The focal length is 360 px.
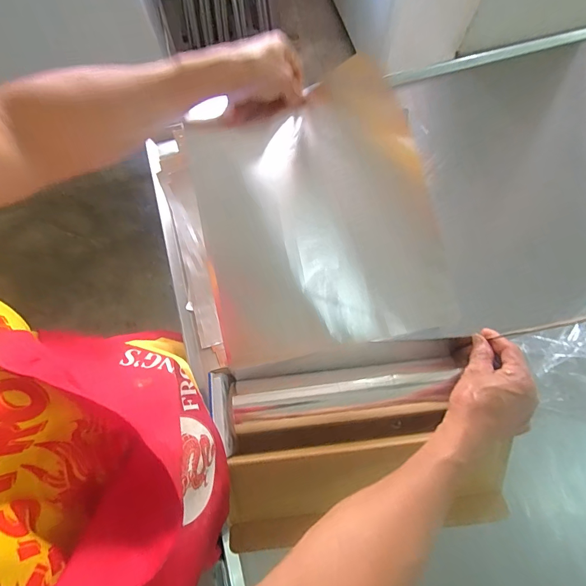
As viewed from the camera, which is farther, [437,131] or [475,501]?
[437,131]

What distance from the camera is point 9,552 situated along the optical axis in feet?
0.539

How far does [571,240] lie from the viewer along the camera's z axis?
23.14 inches

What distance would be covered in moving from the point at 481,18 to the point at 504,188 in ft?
1.015

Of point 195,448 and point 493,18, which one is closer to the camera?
point 195,448

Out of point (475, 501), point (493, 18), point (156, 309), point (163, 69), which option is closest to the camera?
point (163, 69)

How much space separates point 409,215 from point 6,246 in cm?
159.6

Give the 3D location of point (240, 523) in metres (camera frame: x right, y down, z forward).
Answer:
(-0.066, 0.289, 0.447)

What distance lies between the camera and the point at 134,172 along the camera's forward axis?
1418mm

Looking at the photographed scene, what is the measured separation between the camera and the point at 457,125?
2.142 ft

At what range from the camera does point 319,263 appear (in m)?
0.448

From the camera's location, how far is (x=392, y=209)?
18.40 inches

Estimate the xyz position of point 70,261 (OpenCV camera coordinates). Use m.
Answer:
(-0.891, -0.127, 1.425)

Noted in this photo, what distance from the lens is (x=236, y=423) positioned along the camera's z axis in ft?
1.495

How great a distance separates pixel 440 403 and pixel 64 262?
149.6cm

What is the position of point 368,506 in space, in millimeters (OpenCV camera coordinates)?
(67, 188, 315)

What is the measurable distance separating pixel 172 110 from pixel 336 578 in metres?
0.466

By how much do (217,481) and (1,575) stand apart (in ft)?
0.729

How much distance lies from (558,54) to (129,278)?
142.2cm

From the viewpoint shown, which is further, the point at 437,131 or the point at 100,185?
the point at 100,185

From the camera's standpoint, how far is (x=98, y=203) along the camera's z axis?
142.1 cm

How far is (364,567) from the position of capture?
0.885 feet

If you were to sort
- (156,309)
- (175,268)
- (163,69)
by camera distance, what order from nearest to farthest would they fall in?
(163,69), (175,268), (156,309)
